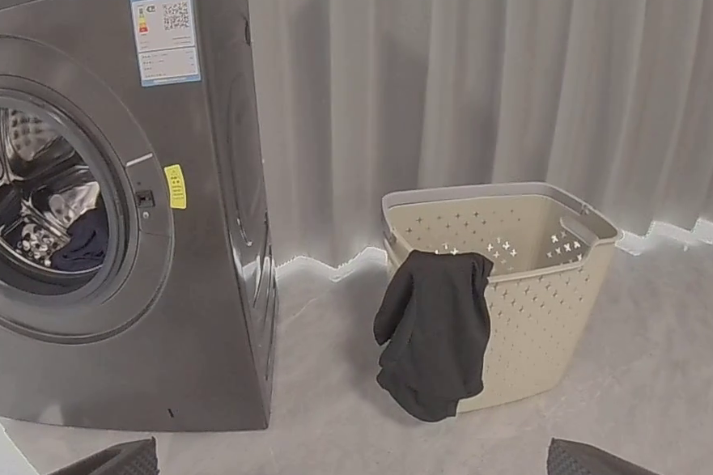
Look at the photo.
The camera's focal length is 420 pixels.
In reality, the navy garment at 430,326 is 172 mm wide.
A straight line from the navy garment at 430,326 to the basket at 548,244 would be 414 mm long.
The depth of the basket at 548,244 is 819 mm.
